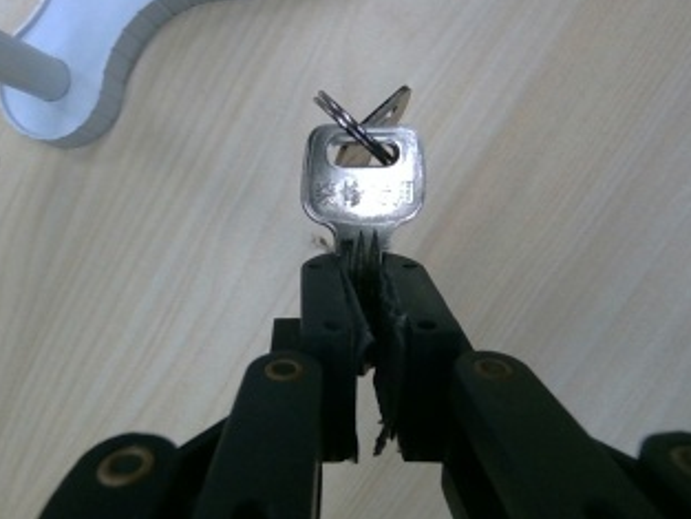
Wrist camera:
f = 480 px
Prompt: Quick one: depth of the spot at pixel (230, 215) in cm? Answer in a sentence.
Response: The estimated depth of the spot at pixel (230, 215) from the camera is 22.0cm.

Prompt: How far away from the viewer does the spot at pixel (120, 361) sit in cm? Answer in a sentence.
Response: From the lens, the spot at pixel (120, 361) is about 23.0cm away.

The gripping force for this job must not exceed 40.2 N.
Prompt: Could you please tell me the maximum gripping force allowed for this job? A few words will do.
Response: 40.2 N

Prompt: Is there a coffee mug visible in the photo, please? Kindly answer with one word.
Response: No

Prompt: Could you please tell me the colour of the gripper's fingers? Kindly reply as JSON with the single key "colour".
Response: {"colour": "black"}

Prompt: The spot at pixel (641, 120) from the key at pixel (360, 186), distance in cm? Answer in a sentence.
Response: A straight line from the spot at pixel (641, 120) to the key at pixel (360, 186) would be 14.6cm long.

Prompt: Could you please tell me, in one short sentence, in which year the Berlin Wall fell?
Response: The Berlin Wall fell in 1989.

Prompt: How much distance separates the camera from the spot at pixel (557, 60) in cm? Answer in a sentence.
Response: The camera is separated from the spot at pixel (557, 60) by 20.1cm.

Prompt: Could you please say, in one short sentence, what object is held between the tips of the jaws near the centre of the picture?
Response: It is a metal key.

